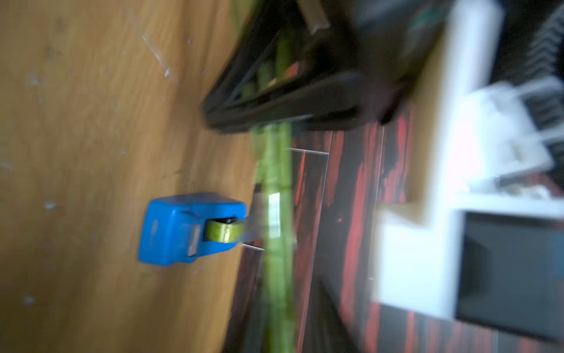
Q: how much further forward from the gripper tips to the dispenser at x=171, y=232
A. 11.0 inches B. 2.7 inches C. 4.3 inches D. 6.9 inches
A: B. 2.7 inches
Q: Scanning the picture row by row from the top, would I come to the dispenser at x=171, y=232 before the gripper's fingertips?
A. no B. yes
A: B. yes
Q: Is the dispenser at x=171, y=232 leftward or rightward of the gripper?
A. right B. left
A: B. left
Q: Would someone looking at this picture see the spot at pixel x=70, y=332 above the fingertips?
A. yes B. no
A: B. no
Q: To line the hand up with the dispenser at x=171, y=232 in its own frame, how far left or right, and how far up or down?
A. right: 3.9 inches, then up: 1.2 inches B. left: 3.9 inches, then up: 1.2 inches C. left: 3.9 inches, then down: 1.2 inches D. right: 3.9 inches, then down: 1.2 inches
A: C. left: 3.9 inches, then down: 1.2 inches
